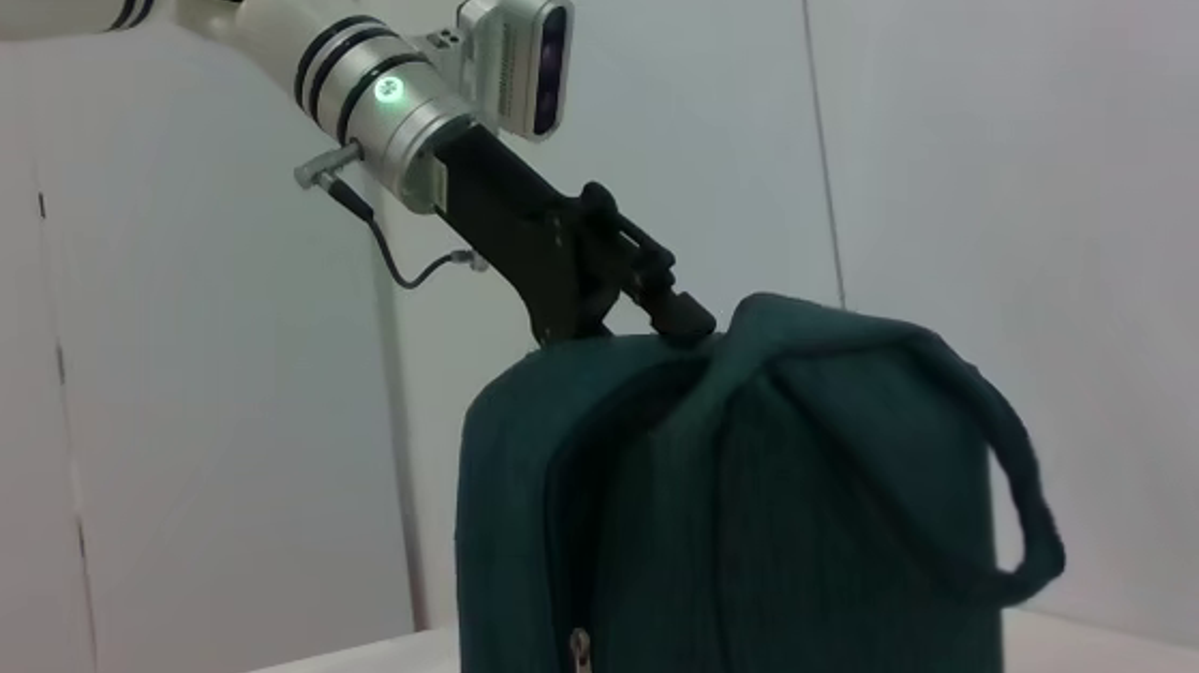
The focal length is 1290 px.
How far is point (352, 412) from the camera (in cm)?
151.1
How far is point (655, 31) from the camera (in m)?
0.961
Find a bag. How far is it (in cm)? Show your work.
Location: (749, 513)
Edges: (457, 537), (1058, 537)
Size in the image = 1058 - 457 = 601 px
True size ~ 22.2 cm
Distance = focal length * true size / size in the image = 1290 * 22.2 / 601 = 47.7 cm
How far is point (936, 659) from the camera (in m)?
0.472
